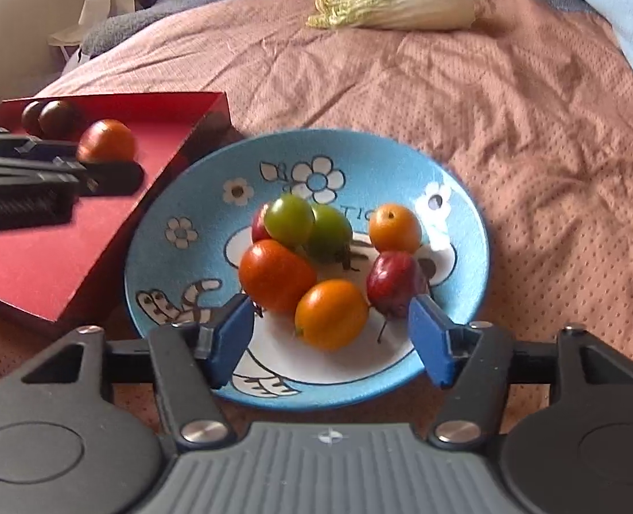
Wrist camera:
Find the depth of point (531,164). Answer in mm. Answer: 267 millimeters
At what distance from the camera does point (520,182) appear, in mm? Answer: 253 millimeters
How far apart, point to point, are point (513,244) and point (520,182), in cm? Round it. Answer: 5 centimeters
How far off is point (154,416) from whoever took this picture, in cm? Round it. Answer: 17 centimeters
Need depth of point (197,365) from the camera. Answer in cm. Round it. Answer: 8 centimeters
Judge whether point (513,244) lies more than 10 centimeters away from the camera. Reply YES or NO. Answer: YES
